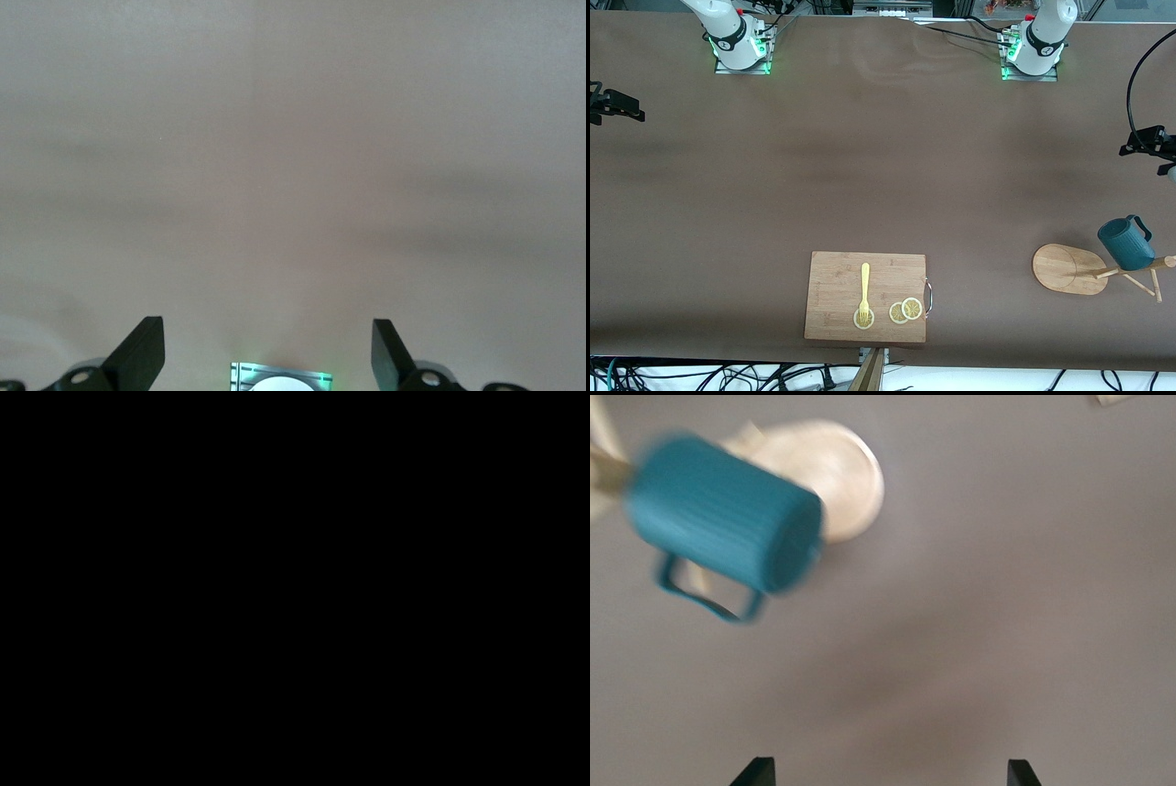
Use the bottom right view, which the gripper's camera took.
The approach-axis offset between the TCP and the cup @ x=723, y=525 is 0.081 metres.
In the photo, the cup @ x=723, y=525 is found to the left of the gripper.
